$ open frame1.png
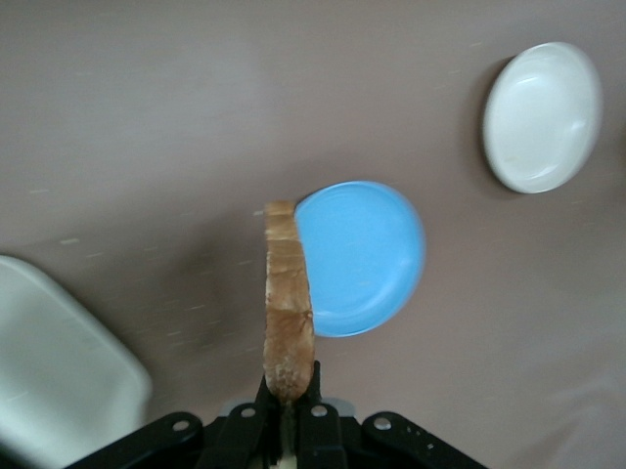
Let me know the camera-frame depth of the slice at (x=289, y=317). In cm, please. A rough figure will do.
13 centimeters.
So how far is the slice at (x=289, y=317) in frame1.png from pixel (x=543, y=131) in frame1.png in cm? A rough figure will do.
57 centimeters.
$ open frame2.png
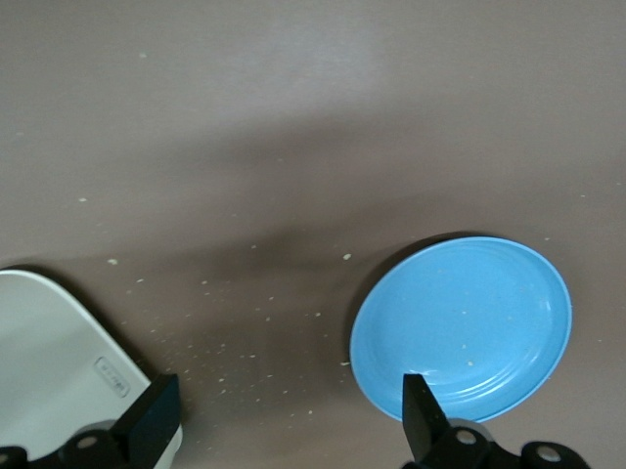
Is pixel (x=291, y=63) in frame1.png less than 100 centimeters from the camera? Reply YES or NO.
YES.
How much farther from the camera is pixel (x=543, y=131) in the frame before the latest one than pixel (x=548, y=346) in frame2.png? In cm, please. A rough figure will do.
19 centimeters.
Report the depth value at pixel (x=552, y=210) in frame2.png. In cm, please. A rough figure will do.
32 centimeters.
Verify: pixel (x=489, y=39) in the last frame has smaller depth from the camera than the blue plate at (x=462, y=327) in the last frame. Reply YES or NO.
YES.
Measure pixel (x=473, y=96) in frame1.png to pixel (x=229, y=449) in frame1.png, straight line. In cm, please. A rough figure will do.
53 centimeters.
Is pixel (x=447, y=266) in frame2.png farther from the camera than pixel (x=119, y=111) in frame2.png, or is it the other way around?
Pixel (x=447, y=266) in frame2.png.
